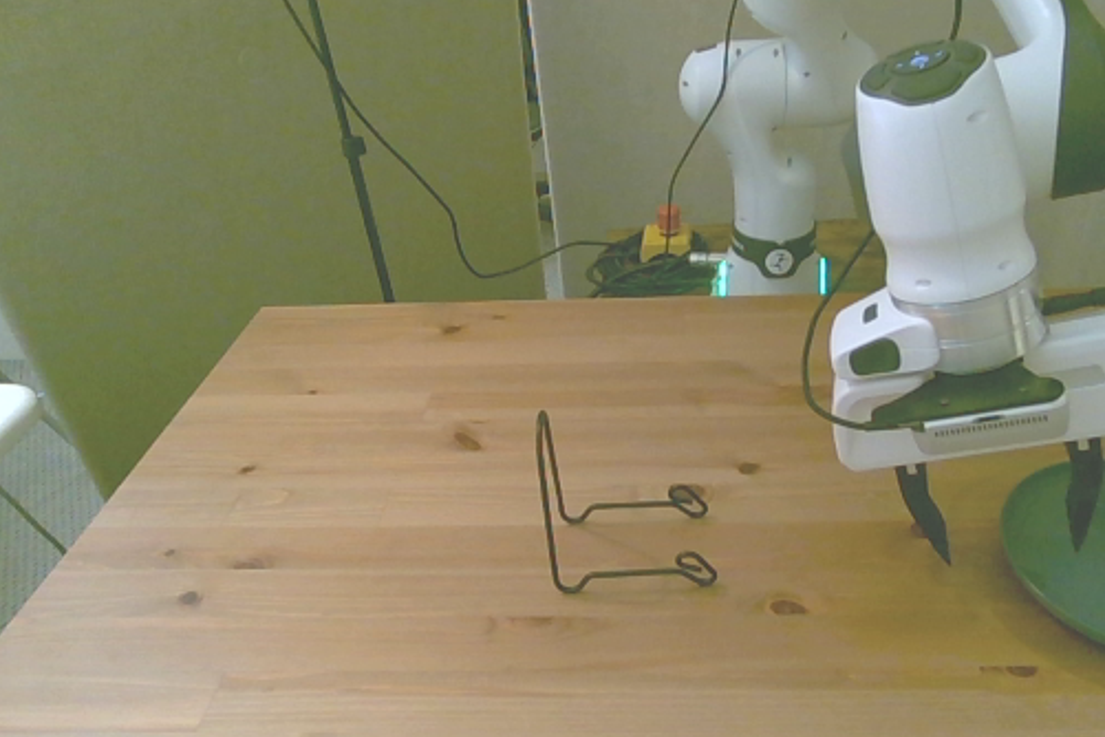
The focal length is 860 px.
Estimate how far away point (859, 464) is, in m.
0.586
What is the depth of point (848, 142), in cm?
55.3
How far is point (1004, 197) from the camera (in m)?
0.465
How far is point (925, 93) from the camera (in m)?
0.450
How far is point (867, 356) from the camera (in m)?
0.529
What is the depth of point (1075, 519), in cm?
57.6
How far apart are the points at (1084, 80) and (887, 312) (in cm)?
17.4
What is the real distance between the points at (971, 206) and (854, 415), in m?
0.163
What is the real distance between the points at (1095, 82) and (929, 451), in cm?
24.3
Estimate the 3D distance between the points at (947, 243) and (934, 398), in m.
0.119
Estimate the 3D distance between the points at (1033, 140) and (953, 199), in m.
0.100
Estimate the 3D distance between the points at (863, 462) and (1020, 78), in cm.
26.0
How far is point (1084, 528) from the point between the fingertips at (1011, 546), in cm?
5.2
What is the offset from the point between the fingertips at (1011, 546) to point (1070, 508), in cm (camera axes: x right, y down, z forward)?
2.3, -3.3, -3.8
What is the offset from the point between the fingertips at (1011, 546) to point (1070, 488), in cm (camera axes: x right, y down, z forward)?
2.0, -4.7, -4.6
